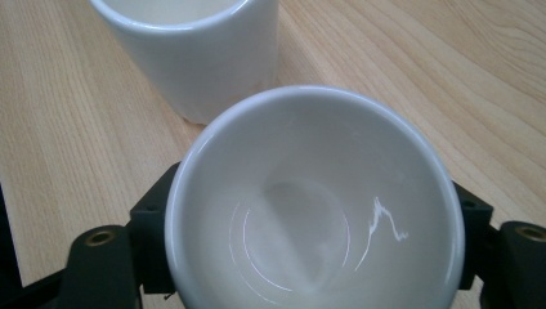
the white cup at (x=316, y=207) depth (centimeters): 10
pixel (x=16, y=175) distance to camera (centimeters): 14
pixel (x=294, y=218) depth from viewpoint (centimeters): 10
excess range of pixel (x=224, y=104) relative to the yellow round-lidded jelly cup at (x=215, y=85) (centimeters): No yellow round-lidded jelly cup in this image.
